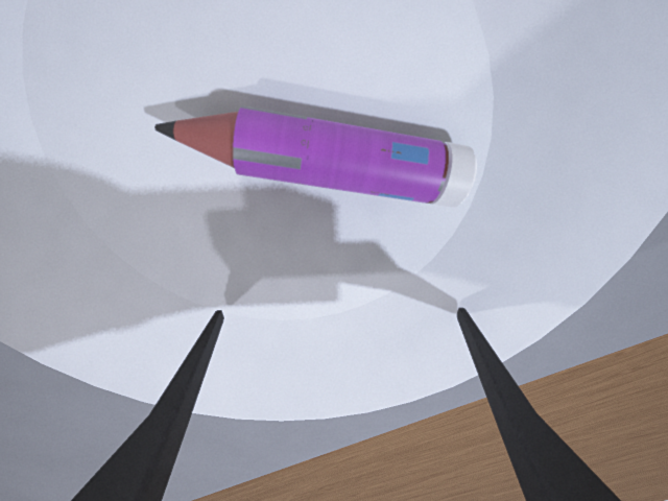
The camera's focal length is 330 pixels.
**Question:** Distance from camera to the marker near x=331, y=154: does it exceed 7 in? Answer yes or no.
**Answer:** No

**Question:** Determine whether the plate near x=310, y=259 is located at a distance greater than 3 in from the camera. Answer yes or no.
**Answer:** Yes

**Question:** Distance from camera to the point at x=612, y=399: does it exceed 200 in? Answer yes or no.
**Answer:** No

